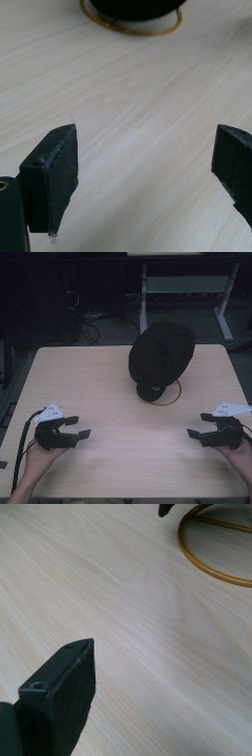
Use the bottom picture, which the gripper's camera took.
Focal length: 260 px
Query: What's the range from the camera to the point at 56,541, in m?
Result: 0.290 metres.
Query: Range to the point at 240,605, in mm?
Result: 195 millimetres.
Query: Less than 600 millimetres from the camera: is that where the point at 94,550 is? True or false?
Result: True.
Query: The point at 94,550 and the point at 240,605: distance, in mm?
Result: 154 millimetres.
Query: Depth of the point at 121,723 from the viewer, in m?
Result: 0.158 metres.
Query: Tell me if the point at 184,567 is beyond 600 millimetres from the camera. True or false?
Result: False.
